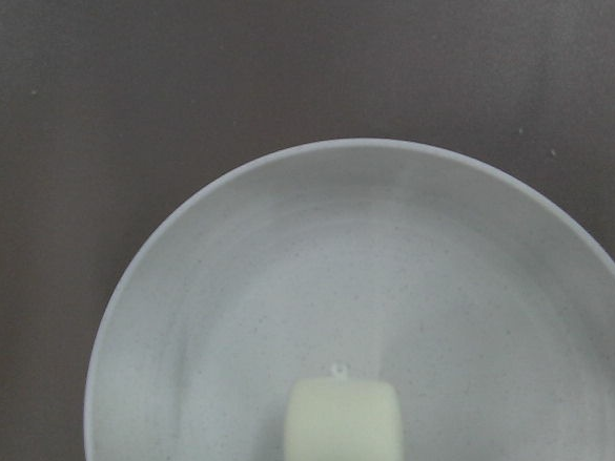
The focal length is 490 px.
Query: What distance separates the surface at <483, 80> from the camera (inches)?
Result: 7.5 in
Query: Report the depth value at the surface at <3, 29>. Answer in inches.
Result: 8.9 in
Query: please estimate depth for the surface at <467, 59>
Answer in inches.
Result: 7.6 in
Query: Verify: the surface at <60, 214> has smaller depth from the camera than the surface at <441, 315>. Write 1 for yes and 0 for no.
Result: 0
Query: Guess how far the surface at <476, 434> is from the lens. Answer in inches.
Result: 7.1 in
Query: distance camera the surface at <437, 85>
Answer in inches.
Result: 7.6 in
